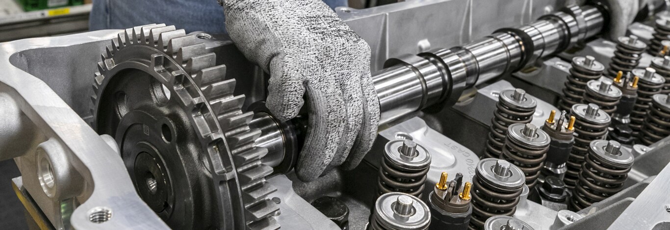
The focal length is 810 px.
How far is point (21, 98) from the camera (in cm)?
80.9
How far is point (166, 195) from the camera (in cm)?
87.5
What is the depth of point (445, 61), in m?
1.190
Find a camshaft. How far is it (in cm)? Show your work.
Position in the image: (451, 72)
Edges: (258, 145), (602, 13)
Size in pixels = √((602 - 258)² + (145 - 13)²) = 368 px
Actual size ≈ 55.0 cm
Distance = focal length · actual size / size in pixels = 810 · 55.0 / 368 = 121.1 cm
